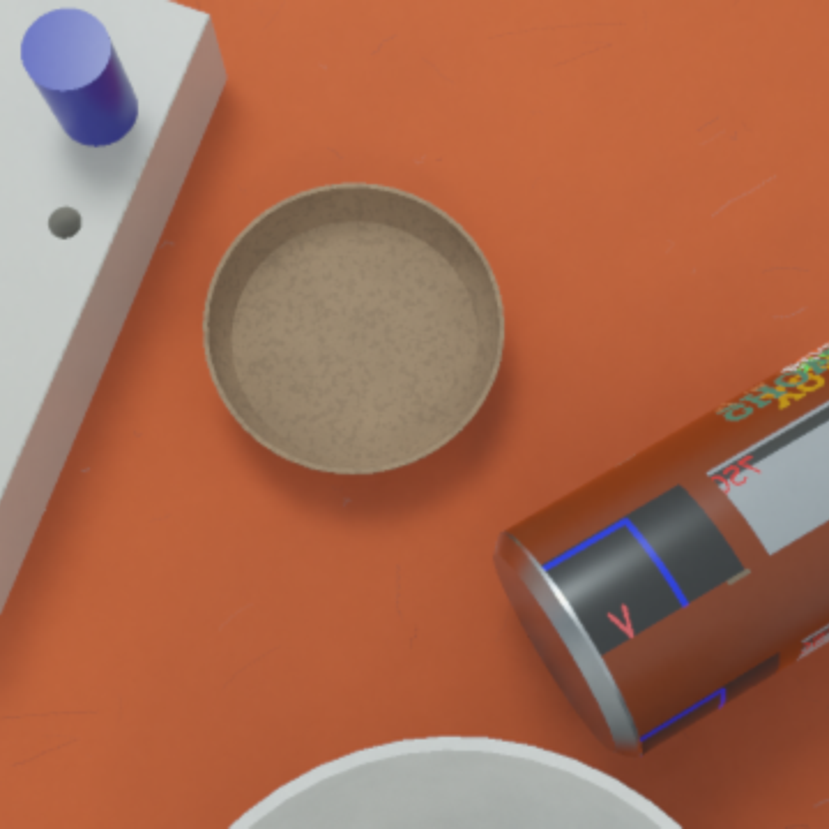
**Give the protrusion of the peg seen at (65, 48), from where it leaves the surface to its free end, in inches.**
1.3

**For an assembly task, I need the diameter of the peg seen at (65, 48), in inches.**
0.9

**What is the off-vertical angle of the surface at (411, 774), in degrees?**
26

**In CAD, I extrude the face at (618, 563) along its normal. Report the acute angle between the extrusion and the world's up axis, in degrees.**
22

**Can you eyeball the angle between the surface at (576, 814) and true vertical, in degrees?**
27

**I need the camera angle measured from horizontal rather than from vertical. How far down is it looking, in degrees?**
79

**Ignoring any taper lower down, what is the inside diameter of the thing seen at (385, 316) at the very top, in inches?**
3.3

